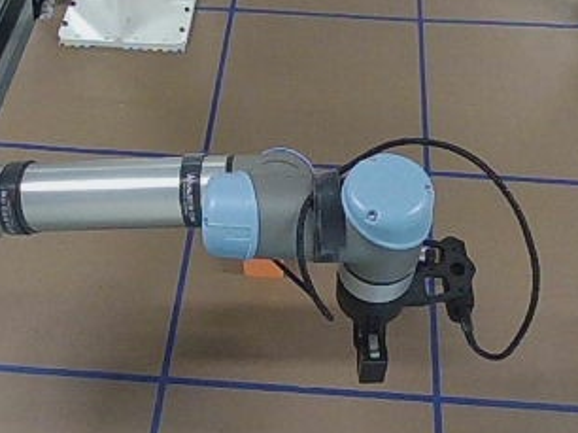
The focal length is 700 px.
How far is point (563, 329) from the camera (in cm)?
106.5
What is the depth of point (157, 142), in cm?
127.1
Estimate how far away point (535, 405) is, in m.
1.001
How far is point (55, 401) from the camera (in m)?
1.004
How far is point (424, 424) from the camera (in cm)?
98.2
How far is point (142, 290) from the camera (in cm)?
110.4
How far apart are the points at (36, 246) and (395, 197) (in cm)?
78.7
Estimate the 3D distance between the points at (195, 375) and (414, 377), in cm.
32.2
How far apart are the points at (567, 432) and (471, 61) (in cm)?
72.5
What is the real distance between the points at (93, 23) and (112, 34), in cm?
6.1
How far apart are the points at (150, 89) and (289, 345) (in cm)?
58.5
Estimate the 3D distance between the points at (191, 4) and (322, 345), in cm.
78.6
